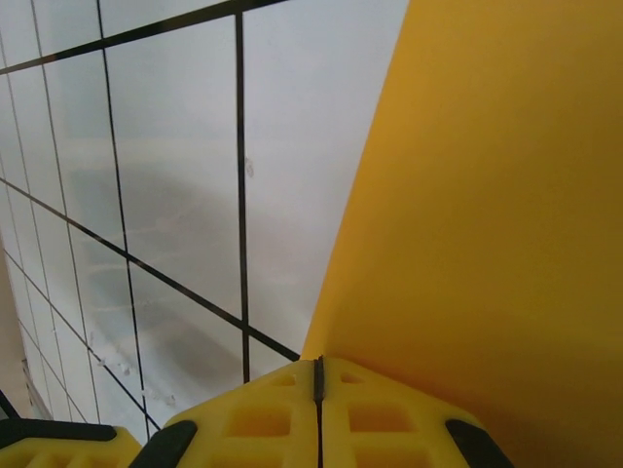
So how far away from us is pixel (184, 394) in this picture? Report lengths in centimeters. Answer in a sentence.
The z-distance from the camera to pixel (184, 394) is 18.4 cm.
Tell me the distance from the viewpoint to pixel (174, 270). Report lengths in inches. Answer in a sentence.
The distance between the lens and pixel (174, 270) is 6.5 in.
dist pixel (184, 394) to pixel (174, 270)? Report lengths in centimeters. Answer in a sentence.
The real-world distance between pixel (184, 394) and pixel (174, 270) is approximately 6.4 cm.
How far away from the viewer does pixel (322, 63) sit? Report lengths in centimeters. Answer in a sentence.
The depth of pixel (322, 63) is 9.0 cm.
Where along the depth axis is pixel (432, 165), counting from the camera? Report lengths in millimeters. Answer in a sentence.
Along the camera's viewing axis, pixel (432, 165) is 73 mm out.
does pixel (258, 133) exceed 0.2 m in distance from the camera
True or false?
False.
